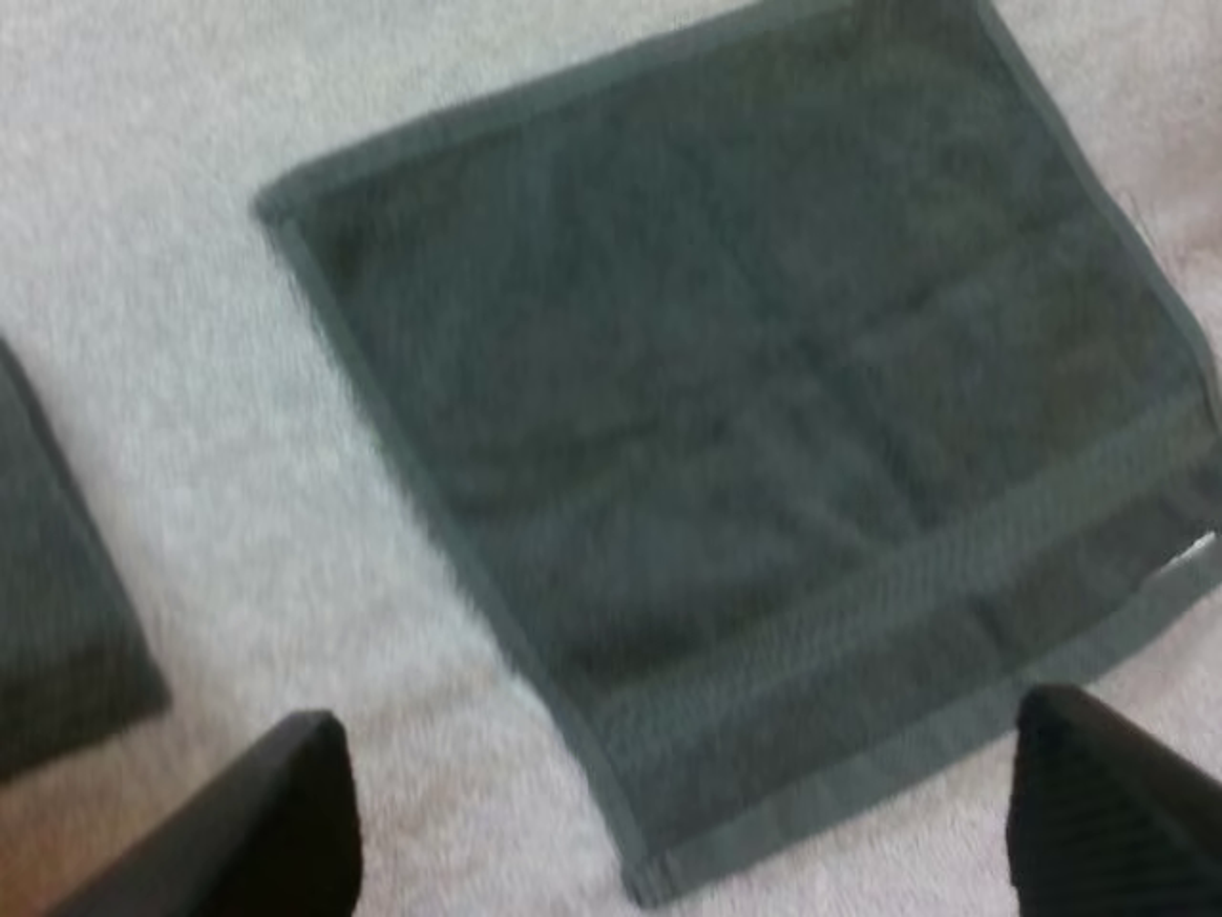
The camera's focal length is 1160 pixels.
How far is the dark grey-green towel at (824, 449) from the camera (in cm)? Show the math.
True size ≈ 27.9 cm
Edge pixels: (608, 59), (986, 740)
Size in the image = √((986 − 608)² + (740 − 59)²) = 779 px
Depth = focal length × true size / size in the image = 1160 × 27.9 / 779 = 41.5 cm
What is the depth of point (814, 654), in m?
0.39
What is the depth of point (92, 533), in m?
0.34
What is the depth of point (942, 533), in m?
0.41
